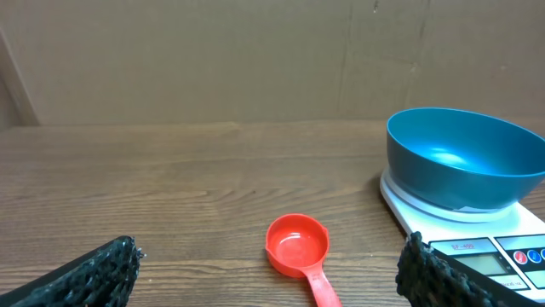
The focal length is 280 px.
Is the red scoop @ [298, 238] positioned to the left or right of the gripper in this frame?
right
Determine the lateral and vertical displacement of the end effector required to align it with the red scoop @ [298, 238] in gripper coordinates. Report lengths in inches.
right by 1.1 and down by 5.7
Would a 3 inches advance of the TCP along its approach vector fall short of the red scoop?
Yes.
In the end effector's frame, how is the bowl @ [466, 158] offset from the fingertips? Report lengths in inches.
right by 10.4, down by 3.9 and forward by 10.5
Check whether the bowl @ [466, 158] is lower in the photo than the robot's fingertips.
No.
